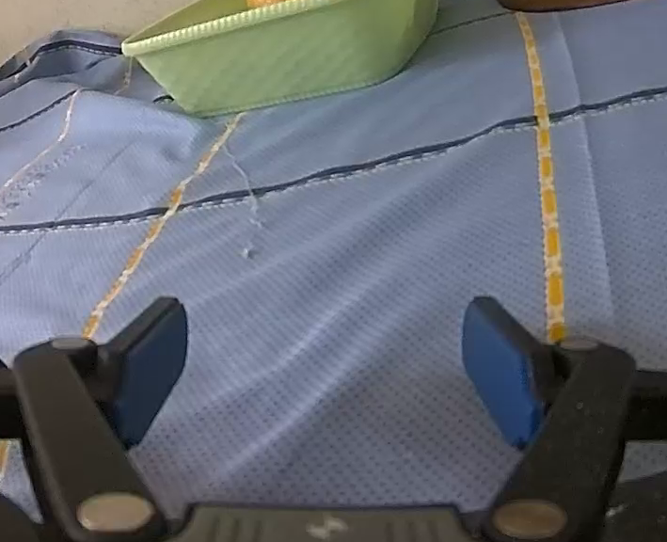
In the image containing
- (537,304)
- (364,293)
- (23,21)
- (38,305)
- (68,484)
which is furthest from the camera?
(23,21)

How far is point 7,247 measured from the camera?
0.32 m

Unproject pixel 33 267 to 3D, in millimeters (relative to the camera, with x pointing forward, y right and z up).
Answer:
(296, -134, -2)

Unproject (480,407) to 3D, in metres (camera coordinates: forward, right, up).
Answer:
(0.161, 0.034, -0.033)

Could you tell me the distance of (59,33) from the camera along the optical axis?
55.3 centimetres

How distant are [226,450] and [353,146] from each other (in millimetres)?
157

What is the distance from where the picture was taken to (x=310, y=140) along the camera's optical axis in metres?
0.31

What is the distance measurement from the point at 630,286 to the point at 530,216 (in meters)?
0.05

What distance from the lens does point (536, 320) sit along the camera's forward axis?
0.582 feet

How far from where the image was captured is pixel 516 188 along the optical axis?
227 millimetres

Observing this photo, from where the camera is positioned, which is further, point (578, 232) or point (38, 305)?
point (38, 305)

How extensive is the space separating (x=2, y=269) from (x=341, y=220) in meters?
0.17

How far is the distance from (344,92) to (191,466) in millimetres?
227

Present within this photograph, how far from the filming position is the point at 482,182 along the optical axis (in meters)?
0.24

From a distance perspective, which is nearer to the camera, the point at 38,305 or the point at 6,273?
the point at 38,305

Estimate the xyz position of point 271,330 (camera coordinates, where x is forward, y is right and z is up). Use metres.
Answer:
(0.209, -0.018, -0.018)

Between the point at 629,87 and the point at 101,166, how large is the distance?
273mm

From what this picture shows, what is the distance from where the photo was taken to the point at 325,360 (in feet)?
0.62

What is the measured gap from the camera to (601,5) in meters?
0.34

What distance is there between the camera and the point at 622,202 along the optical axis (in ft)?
0.66

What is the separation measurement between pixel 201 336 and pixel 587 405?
15.6 centimetres

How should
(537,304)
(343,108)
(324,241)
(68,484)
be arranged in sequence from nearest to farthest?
(68,484) → (537,304) → (324,241) → (343,108)

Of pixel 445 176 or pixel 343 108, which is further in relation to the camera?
pixel 343 108
